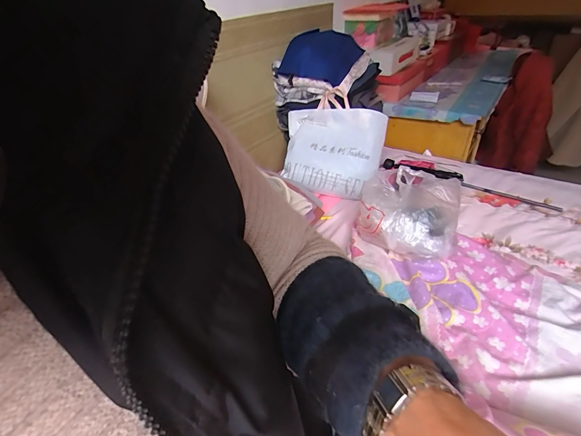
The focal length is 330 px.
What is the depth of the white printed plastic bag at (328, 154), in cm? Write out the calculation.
Opposite edges: (286, 153), (382, 152)
Physical size ≈ 29.6 cm
Size in pixels = sqrt((382 - 286)^2 + (153 - 152)^2) = 96 px
Distance from the camera = focal length * physical size / size in pixels = 330 * 29.6 / 96 = 101.8 cm
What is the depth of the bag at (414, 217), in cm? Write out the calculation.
Opposite edges: (359, 210), (459, 210)
Physical size ≈ 23.4 cm
Size in pixels = 459 - 359 = 100 px
Distance from the camera = focal length * physical size / size in pixels = 330 * 23.4 / 100 = 77.2 cm
